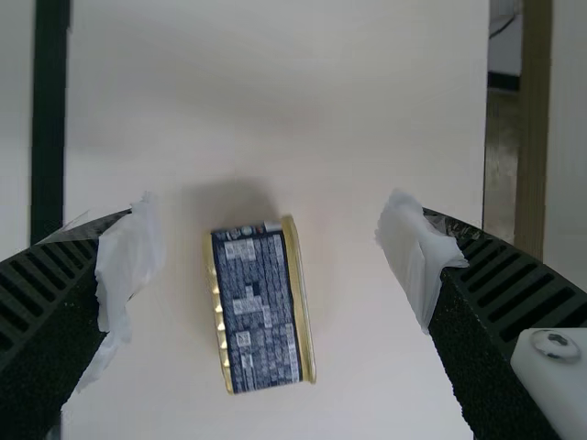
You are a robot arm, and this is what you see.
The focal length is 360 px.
the can near <261, 321> distance from pixel <272, 88>:
6.0in
pixel <127, 162> depth:
8.8in
deeper of pixel <272, 88> and the can near <261, 321>:
pixel <272, 88>
pixel <224, 408> depth from viewpoint:
9.7in
deeper of pixel <295, 376> and pixel <411, 370>:
pixel <411, 370>
real distance pixel <295, 376> to pixel <272, 172>:
5.1in
pixel <316, 49> depth from viewpoint:
9.9in
